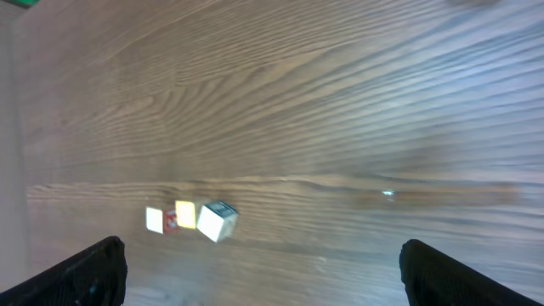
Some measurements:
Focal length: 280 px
<question>Need the camera-distance difference: point <218, 62> minus point <414, 136>.</question>
<answer>10.1 centimeters</answer>
<question>Which sits closer to the camera, point <349, 155> or point <86, 63>, in this frame?</question>
<answer>point <349, 155></answer>
<question>Which sits closer to the camera, point <81, 51> or point <149, 54>, in this frame?</question>
<answer>point <149, 54></answer>
<question>Estimate the camera's range to point <15, 109>.</question>
<answer>62.8 centimeters</answer>
